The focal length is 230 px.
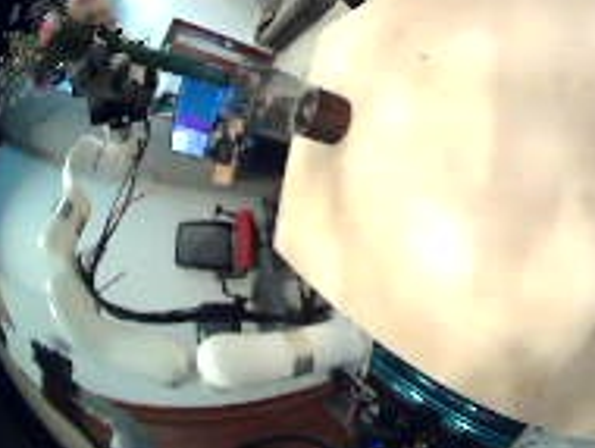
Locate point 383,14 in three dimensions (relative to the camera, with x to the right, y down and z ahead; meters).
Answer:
(0.167, -0.467, 0.363)

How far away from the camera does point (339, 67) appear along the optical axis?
0.51 m

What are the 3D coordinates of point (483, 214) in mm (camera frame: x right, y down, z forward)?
(214, 2, 221)

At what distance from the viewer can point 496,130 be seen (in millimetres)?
195

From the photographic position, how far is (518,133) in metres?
0.17

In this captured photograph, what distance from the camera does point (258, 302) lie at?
1596mm

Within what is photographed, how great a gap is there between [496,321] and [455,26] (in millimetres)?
433

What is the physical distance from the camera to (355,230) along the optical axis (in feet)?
1.44

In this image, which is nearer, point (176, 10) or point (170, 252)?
point (170, 252)

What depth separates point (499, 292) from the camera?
0.21 meters

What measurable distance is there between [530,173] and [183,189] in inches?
121.21

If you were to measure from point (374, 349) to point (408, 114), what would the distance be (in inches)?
18.13

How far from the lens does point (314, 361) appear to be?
1.463 ft

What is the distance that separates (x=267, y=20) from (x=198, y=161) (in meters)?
2.30

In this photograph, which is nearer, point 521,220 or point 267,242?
point 521,220

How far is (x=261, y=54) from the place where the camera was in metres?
3.52

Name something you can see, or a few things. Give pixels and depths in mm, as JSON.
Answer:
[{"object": "screen", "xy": [201, 120], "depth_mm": 1851}, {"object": "small dark vase", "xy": [324, 114], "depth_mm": 434}, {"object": "pale round table", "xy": [524, 167], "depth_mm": 171}]

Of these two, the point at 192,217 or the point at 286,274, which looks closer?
the point at 286,274
